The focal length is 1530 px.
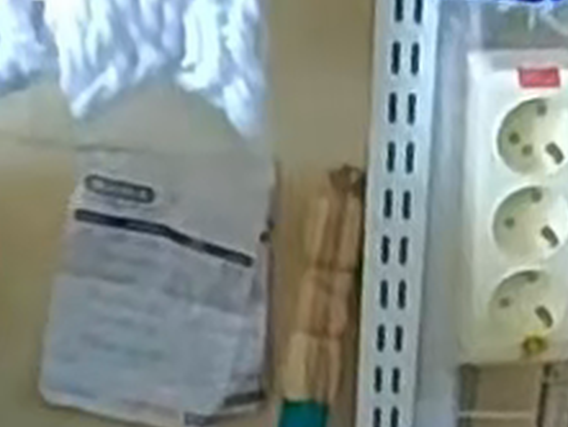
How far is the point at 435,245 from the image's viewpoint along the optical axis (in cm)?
77.6

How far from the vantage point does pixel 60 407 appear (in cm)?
88.7

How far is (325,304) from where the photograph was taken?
82.2 centimetres

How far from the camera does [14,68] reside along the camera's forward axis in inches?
26.69

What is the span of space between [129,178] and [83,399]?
134mm

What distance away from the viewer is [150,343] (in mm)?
873

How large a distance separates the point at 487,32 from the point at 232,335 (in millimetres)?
240

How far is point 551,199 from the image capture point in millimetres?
746

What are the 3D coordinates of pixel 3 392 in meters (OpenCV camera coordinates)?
(-0.159, 0.103, 0.896)

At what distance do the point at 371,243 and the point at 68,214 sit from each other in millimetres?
175

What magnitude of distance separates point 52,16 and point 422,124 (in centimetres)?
19.1

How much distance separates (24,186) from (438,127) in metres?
0.235

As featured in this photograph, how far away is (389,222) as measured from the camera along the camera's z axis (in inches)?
30.25

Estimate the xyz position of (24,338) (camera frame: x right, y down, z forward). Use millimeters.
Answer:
(-144, 70, 877)

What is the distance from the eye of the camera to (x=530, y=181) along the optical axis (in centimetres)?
73.9

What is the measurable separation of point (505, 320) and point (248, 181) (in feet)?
0.512

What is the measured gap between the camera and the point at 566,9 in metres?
0.727

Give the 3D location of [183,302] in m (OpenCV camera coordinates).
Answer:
(-0.055, 0.050, 0.863)
